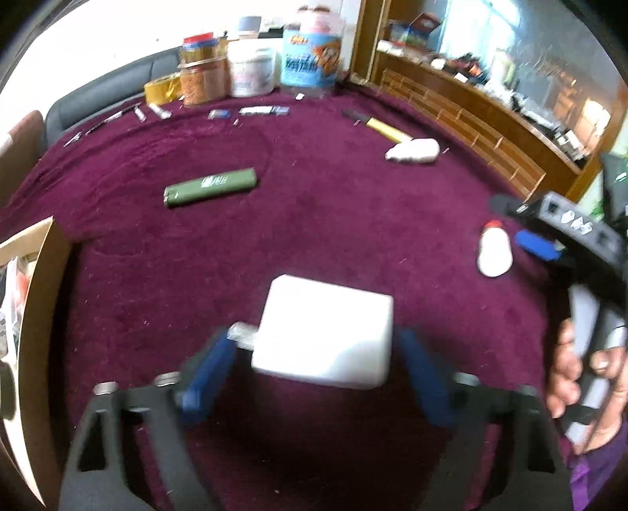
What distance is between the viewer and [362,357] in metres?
0.10

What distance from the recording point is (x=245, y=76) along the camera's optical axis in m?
0.29

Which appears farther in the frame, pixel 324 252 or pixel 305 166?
pixel 305 166

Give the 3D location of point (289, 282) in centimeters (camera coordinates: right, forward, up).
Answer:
(-1.3, 11.8, -0.8)

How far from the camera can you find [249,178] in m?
0.18

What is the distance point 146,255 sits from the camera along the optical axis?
142 mm

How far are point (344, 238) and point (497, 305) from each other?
0.14m

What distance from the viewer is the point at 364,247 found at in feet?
0.55

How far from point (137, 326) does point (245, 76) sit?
387 mm

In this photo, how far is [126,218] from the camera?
0.518 feet

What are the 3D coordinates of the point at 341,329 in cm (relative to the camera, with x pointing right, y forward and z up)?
(1.2, 10.7, -2.9)

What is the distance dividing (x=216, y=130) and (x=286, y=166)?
129mm

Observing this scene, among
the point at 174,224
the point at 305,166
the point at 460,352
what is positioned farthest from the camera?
the point at 305,166

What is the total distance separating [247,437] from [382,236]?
15.8 centimetres

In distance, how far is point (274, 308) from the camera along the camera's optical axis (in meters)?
0.11

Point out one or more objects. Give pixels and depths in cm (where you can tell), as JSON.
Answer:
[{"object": "white power adapter", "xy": [326, 334], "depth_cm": 10.5}, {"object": "cardboard box", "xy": [35, 315]}, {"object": "maroon tablecloth", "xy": [275, 236], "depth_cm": 16.3}, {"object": "green rectangular bar", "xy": [210, 187], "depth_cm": 17.3}]

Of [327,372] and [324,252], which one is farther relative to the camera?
[324,252]

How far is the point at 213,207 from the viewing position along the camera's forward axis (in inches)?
6.81
